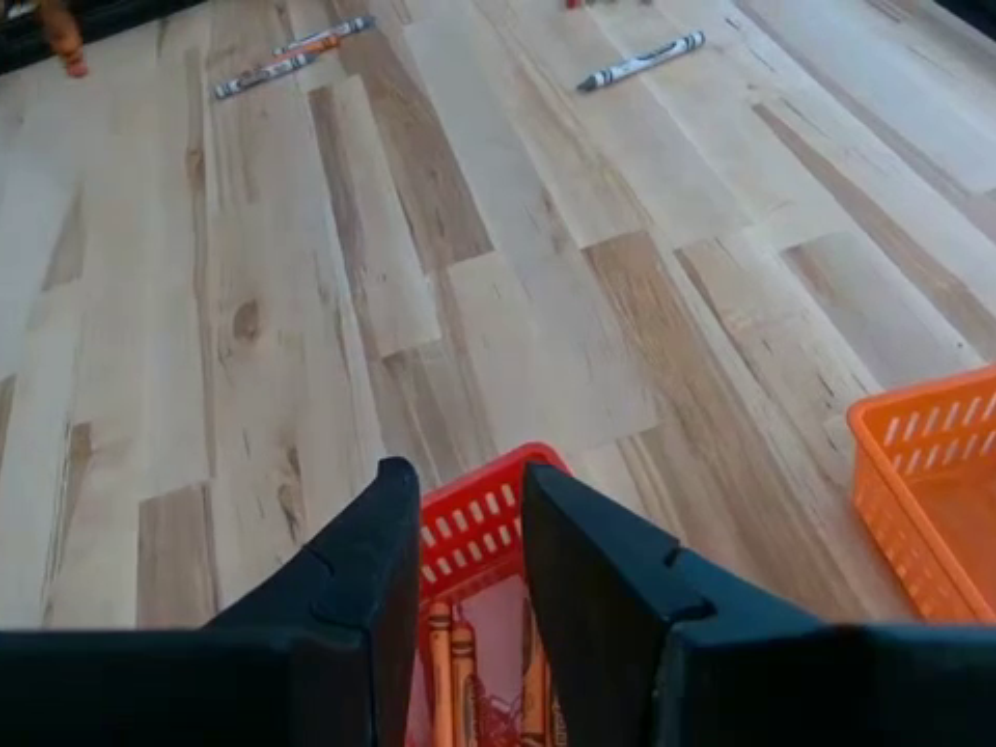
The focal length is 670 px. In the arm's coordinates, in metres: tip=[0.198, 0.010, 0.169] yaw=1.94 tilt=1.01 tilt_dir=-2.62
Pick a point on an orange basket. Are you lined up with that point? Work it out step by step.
Orange basket: at (963, 445)
Where the gripper would land if it went straight down: (561, 698)
Error right in the picture ≈ 0.162 m
Error up in the picture ≈ 0.078 m
Picture right, in the arm's axes = (cos(yaw), sin(yaw)) = (cos(1.94), sin(1.94)) = (-0.361, 0.933)
Picture up, in the arm's axes = (-sin(yaw), cos(yaw)) = (-0.933, -0.361)
Move = error right * picture right + error up * picture up = 0.162 * (-0.361, 0.933) + 0.078 * (-0.933, -0.361) = (-0.131, 0.123) m
Target = tip + move = (0.198, 0.010) + (-0.131, 0.123) = (0.067, 0.133) m
Length of the move = sqrt((-0.131)^2 + 0.123^2) = 0.180 m
Lined up (within 0.02 m)? 0.180 >= 0.02, so no
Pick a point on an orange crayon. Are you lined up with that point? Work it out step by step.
Orange crayon: at (465, 635)
Where the gripper would land if it went straight down: (561, 698)
Error right in the picture ≈ -0.035 m
Error up in the picture ≈ 0.023 m
Picture right, in the arm's axes = (cos(yaw), sin(yaw)) = (cos(1.94), sin(1.94)) = (-0.361, 0.933)
Picture up, in the arm's axes = (-sin(yaw), cos(yaw)) = (-0.933, -0.361)
Move = error right * picture right + error up * picture up = -0.035 * (-0.361, 0.933) + 0.023 * (-0.933, -0.361) = (-0.009, -0.041) m
Target = tip + move = (0.198, 0.010) + (-0.009, -0.041) = (0.189, -0.031) m
Length of the move = sqrt((-0.009)^2 + (-0.041)^2) = 0.042 m
Lined up (within 0.02 m)? 0.042 >= 0.02, so no
